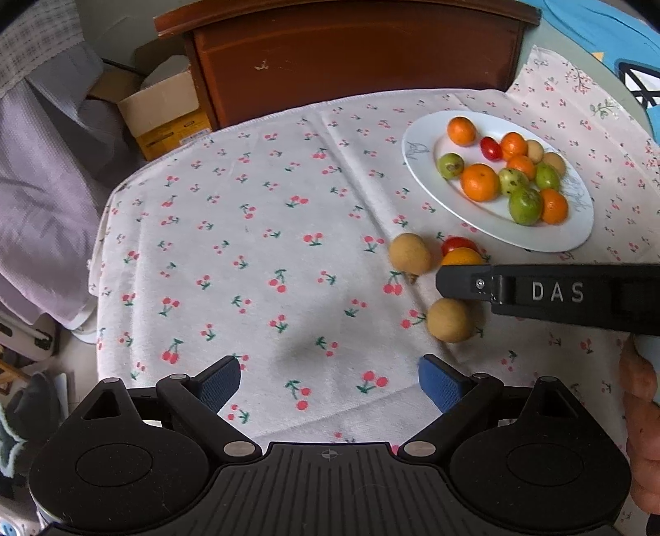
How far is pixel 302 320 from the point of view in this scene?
0.190 m

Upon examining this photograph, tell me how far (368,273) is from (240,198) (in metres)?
0.133

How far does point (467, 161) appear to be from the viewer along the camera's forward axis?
0.846 feet

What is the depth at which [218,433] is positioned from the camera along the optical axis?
0.066m

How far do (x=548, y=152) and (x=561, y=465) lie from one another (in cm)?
30.9

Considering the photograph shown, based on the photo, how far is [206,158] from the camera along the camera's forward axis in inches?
11.35

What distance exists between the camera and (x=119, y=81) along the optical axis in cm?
36.8

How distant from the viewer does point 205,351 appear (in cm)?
18.1

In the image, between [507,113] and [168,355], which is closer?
[168,355]

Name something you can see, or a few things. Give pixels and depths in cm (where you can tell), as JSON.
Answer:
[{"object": "orange", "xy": [460, 257]}, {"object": "cherry-print cloth", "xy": [256, 230], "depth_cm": 23.2}, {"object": "cardboard box", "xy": [164, 111], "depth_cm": 35.9}, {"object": "brown wooden cabinet", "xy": [351, 54], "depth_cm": 27.9}]

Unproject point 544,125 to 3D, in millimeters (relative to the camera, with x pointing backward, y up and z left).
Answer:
(-311, 225, -299)

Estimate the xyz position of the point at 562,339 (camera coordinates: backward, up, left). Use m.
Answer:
(-0.166, -0.038, -0.159)

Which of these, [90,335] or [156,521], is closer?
[156,521]

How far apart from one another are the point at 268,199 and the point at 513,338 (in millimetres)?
215

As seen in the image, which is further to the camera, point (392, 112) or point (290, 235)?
point (392, 112)

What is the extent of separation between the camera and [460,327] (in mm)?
163

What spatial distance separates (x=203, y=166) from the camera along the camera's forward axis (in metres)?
0.283

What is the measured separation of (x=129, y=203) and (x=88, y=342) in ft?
1.599
